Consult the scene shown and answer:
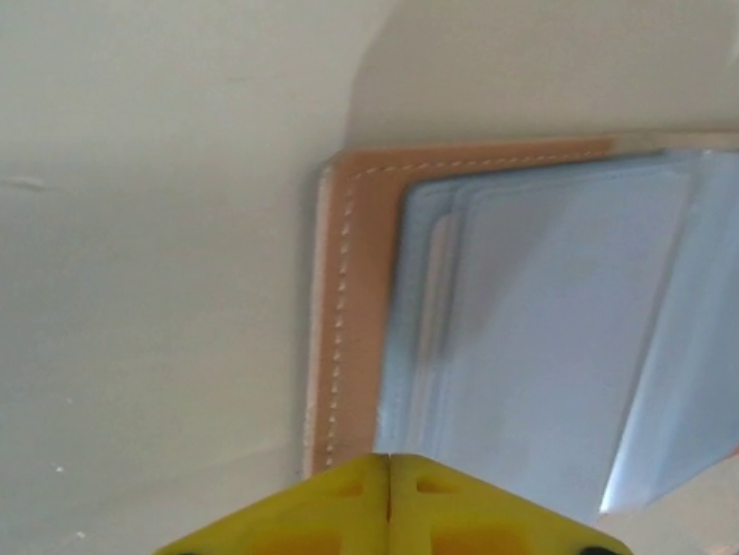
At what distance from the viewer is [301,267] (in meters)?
0.09

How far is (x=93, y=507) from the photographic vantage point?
9.0cm

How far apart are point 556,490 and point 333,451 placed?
0.213ft

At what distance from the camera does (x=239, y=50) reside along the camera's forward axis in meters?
0.07

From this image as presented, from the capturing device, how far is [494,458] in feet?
0.41

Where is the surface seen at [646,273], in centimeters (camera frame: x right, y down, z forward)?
(5.7, -0.1, 12.4)

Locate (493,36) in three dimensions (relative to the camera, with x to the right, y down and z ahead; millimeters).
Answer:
(19, -36, 91)

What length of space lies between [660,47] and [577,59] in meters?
0.02

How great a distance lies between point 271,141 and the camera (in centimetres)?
8.0

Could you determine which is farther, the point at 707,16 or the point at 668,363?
the point at 668,363

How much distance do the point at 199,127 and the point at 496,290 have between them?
0.183ft

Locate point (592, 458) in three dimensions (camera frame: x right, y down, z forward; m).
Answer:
(0.053, 0.042, 0.143)

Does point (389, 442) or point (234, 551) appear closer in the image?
point (234, 551)

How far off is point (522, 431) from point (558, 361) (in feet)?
0.05

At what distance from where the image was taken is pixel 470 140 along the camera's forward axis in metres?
0.10

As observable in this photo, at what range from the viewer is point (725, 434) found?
0.18 m

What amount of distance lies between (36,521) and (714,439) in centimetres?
17.5

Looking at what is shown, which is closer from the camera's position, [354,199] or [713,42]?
[354,199]

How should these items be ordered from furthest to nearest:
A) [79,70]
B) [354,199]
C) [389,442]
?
[389,442] > [354,199] > [79,70]

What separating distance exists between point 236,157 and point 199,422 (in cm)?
4.1

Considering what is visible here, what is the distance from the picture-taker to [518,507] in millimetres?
73

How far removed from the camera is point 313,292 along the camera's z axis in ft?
0.31

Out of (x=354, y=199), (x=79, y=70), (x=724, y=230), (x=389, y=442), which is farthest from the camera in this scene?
(x=724, y=230)
